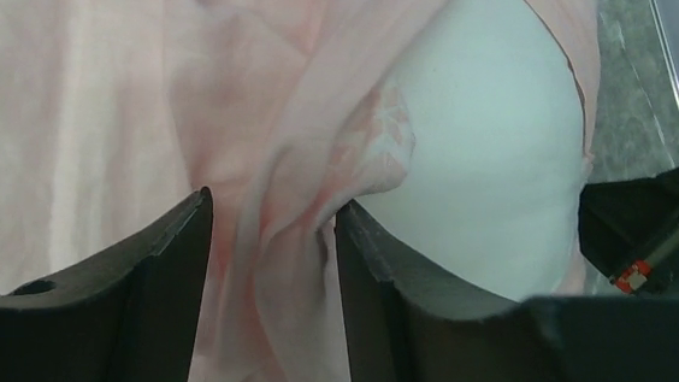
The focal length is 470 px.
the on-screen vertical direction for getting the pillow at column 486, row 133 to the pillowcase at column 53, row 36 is up
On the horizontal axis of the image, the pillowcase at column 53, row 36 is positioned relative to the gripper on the left.
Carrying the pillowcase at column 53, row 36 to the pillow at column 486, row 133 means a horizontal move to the right in the frame.
